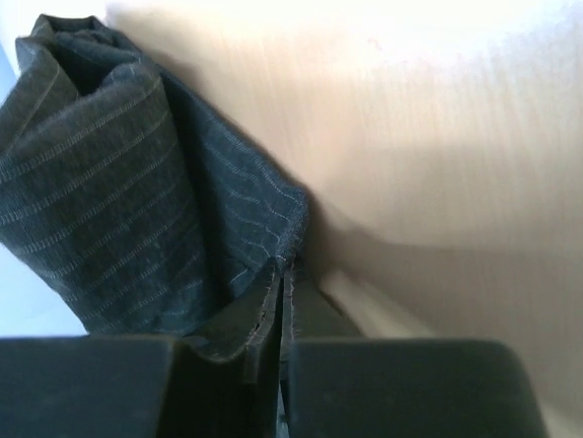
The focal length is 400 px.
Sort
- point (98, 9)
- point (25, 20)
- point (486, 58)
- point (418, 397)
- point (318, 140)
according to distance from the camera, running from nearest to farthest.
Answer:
1. point (418, 397)
2. point (486, 58)
3. point (318, 140)
4. point (98, 9)
5. point (25, 20)

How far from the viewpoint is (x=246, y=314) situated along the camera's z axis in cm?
9.0

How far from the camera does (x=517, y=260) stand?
0.298 ft

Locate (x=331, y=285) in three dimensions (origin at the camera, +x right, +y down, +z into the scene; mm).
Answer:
(16, 26, 158)

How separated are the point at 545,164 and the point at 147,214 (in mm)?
137

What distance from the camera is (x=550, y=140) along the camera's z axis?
75mm

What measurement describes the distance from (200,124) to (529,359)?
0.140 meters

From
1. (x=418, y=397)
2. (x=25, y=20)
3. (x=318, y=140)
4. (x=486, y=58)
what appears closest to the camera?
(x=418, y=397)

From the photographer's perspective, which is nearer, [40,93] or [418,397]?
[418,397]

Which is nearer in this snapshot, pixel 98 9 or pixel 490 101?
pixel 490 101

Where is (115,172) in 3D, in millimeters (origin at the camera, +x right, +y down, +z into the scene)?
(-65, -17, 148)

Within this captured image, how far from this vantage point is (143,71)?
155mm

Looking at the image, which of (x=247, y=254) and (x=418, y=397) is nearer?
(x=418, y=397)

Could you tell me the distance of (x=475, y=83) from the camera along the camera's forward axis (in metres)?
0.081

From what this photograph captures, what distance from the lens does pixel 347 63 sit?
0.345 feet

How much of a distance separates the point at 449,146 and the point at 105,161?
0.116 meters

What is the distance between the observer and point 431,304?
120mm

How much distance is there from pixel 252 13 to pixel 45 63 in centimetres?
9.4

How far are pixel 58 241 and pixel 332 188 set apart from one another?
0.316 feet

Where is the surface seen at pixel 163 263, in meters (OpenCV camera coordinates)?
(-0.054, 0.019, 0.171)

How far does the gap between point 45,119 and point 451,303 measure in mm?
154

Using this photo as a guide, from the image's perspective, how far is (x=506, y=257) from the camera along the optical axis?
0.304 feet

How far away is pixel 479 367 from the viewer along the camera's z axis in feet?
0.105
